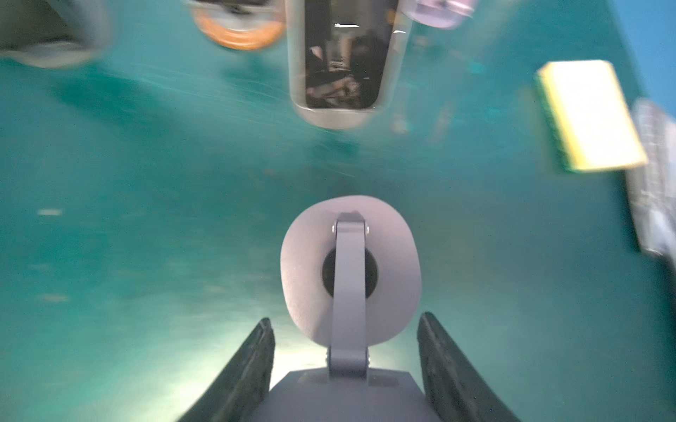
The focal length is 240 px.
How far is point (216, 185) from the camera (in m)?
0.207
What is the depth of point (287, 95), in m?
0.235
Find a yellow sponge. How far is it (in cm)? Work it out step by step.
Position in the image: (595, 129)
Opposite edges: (569, 61), (609, 169)
Apparent span = sqrt((609 - 569)**2 + (169 - 61)**2) = 115 px
Actual span ~ 11.8 cm
Distance = focal length * actual span / apparent span = 240 * 11.8 / 115 = 24.6 cm
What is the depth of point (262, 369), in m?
0.087
